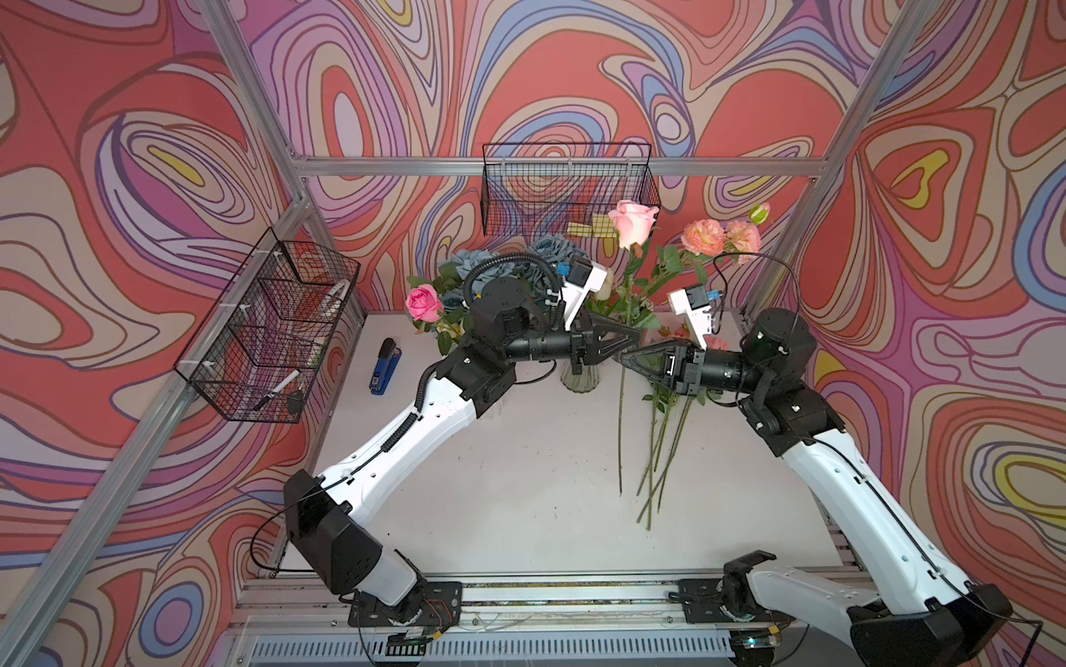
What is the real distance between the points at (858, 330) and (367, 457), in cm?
95.3
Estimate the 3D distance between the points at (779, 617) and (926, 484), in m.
0.344
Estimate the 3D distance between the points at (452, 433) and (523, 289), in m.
0.198
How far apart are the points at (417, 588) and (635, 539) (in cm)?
43.2
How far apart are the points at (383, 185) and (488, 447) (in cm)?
66.5
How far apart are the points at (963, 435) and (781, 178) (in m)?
0.635
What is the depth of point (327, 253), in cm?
85.0
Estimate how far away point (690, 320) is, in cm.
54.9
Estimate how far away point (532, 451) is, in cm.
94.6
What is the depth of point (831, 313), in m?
0.920
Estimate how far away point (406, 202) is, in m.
0.997
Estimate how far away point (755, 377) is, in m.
0.539
